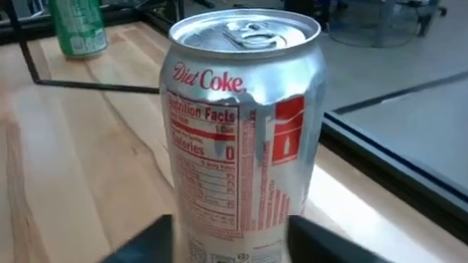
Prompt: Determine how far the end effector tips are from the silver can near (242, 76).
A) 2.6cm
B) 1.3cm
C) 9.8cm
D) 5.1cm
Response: D

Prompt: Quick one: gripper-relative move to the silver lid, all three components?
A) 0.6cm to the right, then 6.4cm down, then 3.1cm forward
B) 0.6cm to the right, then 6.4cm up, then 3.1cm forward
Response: B

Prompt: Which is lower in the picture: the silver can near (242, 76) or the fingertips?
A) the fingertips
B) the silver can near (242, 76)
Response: A

